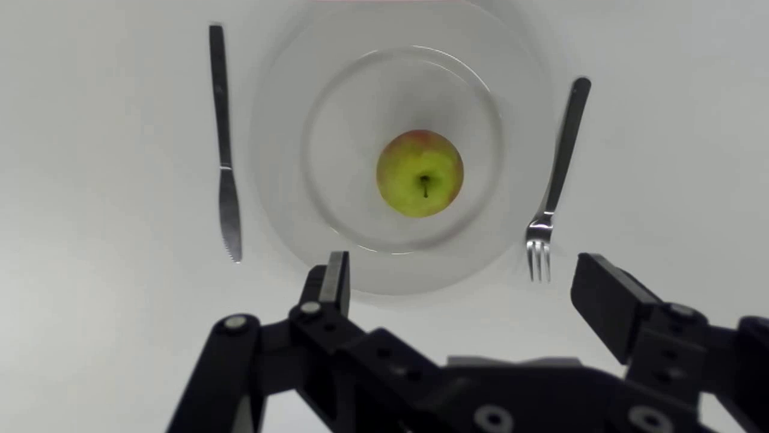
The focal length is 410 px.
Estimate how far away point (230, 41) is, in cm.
33.1
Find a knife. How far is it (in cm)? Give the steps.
Pixel: (221, 113)
Opposite edges: (212, 25), (233, 260)
Span in pixels = sqrt((233 - 212)^2 + (260 - 25)^2) = 236 px
True span ≈ 20.2 cm
Depth = focal length * true span / span in pixels = 410 * 20.2 / 236 = 35.1 cm
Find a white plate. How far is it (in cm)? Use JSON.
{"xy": [355, 138], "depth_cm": 35.7}
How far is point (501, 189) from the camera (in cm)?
37.5
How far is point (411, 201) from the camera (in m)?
0.30
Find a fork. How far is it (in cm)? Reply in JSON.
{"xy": [566, 144], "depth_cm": 37.5}
